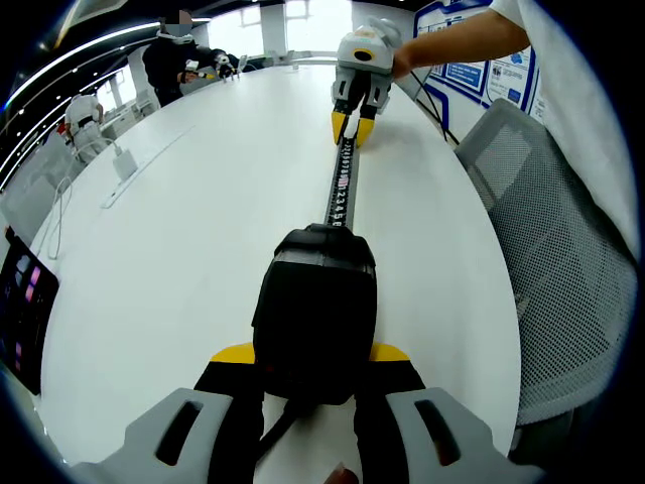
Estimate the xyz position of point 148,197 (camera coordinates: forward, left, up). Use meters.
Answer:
(0.237, 0.248, 0.071)

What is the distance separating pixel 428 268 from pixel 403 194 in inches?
3.89

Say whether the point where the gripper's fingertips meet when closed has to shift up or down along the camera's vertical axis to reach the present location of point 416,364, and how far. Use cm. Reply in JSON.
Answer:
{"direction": "down", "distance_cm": 2.5}

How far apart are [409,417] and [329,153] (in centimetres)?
29.8

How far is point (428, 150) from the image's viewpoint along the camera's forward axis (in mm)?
304

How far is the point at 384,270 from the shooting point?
0.167 metres

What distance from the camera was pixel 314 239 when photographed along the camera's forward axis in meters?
0.079

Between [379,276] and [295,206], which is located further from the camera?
[295,206]

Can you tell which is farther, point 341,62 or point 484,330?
point 341,62

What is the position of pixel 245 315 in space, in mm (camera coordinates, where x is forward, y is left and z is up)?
(144, 52, -51)

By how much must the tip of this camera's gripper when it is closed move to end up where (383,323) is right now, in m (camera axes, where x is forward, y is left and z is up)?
(0.025, -0.044, 0.003)

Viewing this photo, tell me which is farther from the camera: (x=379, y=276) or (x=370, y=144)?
(x=370, y=144)

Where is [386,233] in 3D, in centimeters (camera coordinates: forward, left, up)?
(19.1, -6.5, 1.1)

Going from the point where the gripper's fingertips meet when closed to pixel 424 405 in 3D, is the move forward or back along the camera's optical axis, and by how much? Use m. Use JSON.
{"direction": "back", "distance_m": 0.064}

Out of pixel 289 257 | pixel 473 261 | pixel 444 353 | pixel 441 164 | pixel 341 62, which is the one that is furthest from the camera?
pixel 441 164

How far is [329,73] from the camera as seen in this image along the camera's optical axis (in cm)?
88.6

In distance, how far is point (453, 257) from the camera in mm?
173

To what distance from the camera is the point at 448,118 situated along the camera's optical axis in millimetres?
1958

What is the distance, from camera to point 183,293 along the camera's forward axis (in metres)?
0.152

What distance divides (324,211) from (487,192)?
293mm

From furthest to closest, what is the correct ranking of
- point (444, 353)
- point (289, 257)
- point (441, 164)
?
point (441, 164)
point (444, 353)
point (289, 257)

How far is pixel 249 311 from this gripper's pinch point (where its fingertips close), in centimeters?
6.2

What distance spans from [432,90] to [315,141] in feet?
10.439

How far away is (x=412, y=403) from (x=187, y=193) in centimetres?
29.5

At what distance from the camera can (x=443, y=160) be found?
28.5cm

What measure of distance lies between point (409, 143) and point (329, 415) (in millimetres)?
385

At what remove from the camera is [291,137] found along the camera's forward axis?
316mm
